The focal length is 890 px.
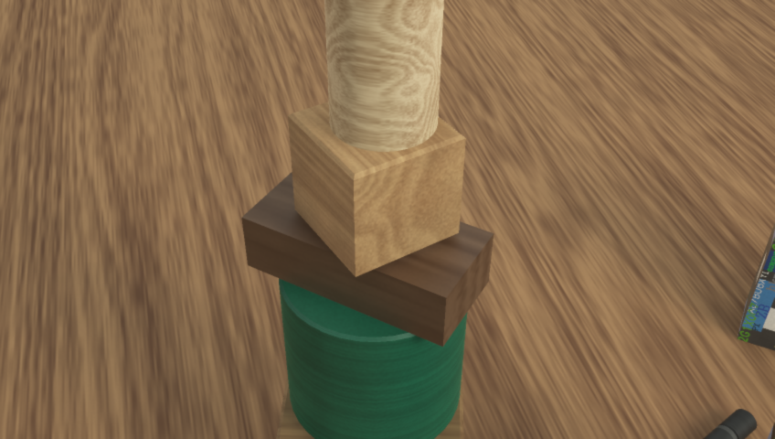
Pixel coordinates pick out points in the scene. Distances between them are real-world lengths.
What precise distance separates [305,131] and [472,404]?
0.599 feet

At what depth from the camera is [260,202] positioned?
0.856 feet

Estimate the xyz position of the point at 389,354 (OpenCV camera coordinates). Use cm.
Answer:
(0.1, 3.8, 24.9)

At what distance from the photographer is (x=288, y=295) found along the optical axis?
25.8 cm

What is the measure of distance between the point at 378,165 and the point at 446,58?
394 millimetres

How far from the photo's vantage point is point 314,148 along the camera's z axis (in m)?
0.229

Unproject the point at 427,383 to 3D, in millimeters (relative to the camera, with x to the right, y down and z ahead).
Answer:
(12, 49, 264)

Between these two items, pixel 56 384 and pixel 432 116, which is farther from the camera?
pixel 56 384

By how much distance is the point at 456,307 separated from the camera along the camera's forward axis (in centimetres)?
24.2

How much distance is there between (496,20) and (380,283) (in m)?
0.438

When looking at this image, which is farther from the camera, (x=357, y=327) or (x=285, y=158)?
(x=285, y=158)

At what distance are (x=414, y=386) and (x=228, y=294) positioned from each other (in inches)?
7.17

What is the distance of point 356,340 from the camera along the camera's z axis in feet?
0.805

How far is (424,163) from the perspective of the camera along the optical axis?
226mm

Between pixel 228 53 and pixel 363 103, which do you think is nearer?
pixel 363 103

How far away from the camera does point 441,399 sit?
27.5 cm

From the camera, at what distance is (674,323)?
1.344 ft
